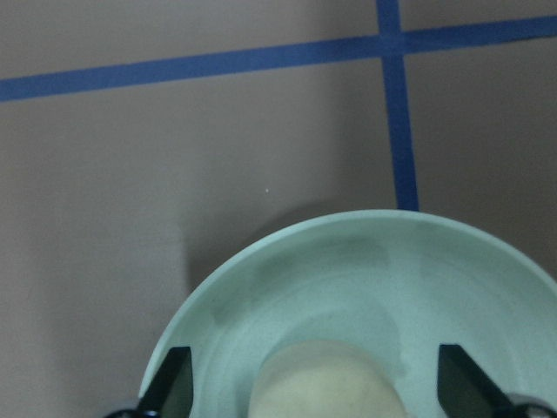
### I'm teleoperating. How do I nudge the gripper in its own frame to get to the plate at (395, 283) (cm)? Number only. Positive means right and down and forward.
[+4.0, -2.2, +2.6]

